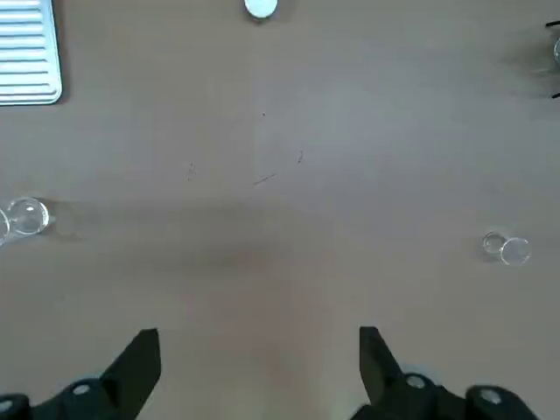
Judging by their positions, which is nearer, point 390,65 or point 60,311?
point 390,65

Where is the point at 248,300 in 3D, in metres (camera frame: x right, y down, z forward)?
(-0.063, 0.170, 0.645)

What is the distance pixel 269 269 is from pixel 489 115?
1.561ft

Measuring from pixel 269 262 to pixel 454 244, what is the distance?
0.344 meters

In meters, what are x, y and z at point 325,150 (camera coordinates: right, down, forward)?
(0.079, -0.107, 0.600)

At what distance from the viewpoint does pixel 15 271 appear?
64.6 cm

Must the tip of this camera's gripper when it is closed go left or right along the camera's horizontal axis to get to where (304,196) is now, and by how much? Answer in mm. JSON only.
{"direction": "right", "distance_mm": 50}

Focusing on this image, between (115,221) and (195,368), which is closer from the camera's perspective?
(115,221)

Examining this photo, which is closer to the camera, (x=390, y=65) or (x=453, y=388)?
(x=390, y=65)

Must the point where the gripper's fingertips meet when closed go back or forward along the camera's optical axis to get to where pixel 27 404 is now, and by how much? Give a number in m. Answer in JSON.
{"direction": "back", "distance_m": 0.060}

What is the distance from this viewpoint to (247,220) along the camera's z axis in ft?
2.039

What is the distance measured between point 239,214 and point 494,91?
0.495m

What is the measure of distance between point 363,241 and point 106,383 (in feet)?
1.832

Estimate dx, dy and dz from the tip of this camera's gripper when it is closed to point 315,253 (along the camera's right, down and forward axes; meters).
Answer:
(0.072, 0.023, 0.473)

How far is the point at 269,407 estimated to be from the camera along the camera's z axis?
67.8 centimetres

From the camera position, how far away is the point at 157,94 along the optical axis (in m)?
0.590

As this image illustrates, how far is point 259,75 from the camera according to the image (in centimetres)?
58.2

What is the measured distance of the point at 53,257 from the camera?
640 mm

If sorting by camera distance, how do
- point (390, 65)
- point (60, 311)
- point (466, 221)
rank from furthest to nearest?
point (60, 311)
point (466, 221)
point (390, 65)

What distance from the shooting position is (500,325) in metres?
0.643

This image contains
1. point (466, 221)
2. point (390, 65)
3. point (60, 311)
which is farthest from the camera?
point (60, 311)

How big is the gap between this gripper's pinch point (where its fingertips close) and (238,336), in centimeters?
54.1

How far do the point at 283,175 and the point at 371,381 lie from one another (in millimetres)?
503

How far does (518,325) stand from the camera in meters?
0.643

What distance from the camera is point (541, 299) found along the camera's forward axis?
635mm

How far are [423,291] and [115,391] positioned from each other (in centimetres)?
62.8

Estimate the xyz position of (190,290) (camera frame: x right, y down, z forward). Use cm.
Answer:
(-17.3, 15.0, 64.4)
